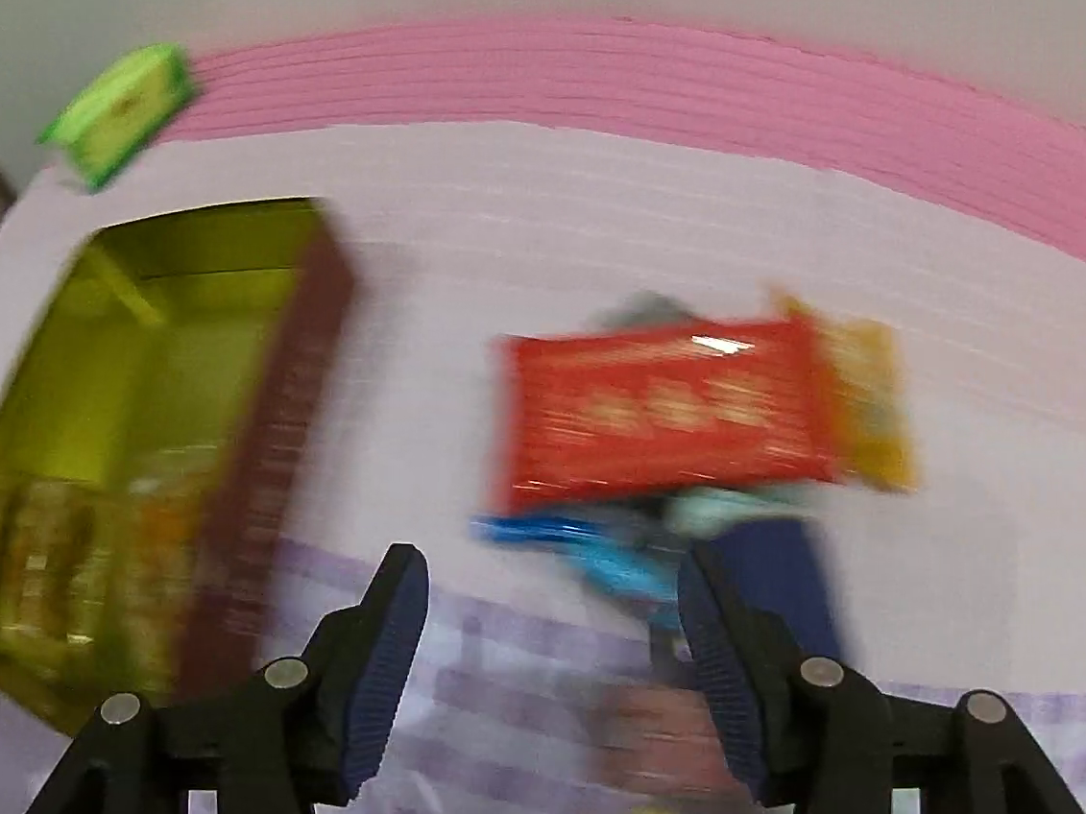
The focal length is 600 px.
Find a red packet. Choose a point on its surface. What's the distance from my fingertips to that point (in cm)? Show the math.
Where the fingertips would meet: pixel (555, 572), depth ≈ 12.9 cm
Red packet: pixel (696, 401), depth ≈ 17.5 cm
Ahead = object depth - fingertip depth = 17.5 - 12.9 = 4.6 cm
Right of the fingertips ≈ 4.3 cm
Down from the fingertips ≈ -3.9 cm
Straight-line distance = √(ahead² + right² + down²) = √(4.6² + 4.3² + (-3.9)²) = 7.4 cm
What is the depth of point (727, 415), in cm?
17.1
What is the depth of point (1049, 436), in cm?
18.9
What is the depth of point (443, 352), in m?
0.239
